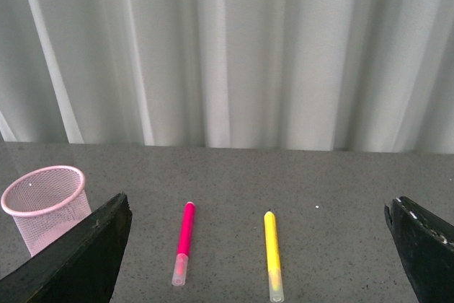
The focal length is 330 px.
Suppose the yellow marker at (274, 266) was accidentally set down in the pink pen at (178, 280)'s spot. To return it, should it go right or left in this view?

right

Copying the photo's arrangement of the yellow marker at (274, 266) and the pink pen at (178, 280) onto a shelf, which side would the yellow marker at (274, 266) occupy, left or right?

right

